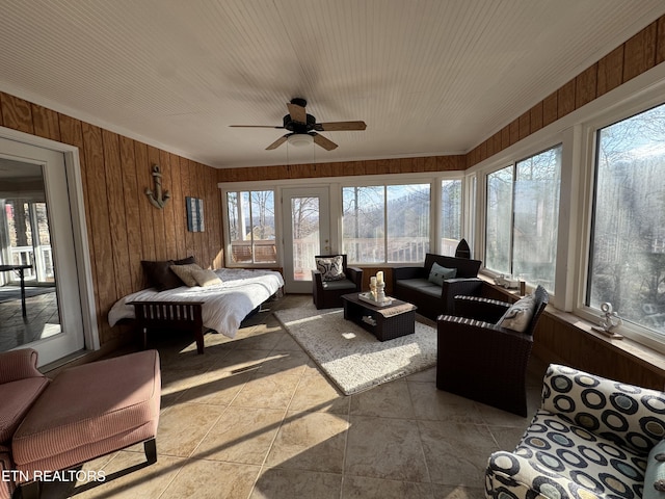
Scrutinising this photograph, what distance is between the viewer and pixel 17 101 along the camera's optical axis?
2344mm

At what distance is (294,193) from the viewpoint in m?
5.30

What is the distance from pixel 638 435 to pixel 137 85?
3.81 metres

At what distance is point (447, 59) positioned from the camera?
2086 millimetres

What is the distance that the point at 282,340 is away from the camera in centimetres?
330

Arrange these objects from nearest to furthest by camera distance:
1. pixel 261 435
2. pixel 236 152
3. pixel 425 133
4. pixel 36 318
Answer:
pixel 261 435, pixel 36 318, pixel 425 133, pixel 236 152

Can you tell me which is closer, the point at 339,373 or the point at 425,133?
the point at 339,373

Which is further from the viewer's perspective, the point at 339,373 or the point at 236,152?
the point at 236,152

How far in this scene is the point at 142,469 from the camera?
1.61 meters

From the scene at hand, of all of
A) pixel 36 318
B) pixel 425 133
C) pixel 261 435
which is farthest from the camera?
pixel 425 133

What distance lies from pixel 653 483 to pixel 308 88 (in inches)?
115

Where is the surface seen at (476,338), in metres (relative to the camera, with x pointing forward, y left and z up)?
(2.06, -1.06, -0.65)

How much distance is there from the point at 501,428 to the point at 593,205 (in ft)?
6.02

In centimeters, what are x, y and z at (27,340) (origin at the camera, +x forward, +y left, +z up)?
(256, 279, -83)

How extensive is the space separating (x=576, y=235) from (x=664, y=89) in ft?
3.49

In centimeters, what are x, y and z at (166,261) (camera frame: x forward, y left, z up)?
(388, 229, -17)

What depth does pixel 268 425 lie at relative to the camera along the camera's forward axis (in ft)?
6.31

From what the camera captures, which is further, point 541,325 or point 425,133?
point 425,133

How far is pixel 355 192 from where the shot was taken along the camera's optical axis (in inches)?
205

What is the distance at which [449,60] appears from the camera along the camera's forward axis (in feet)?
6.89

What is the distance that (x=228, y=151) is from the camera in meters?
4.55

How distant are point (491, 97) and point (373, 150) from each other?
6.86 feet

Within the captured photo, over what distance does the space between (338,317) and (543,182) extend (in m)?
2.84
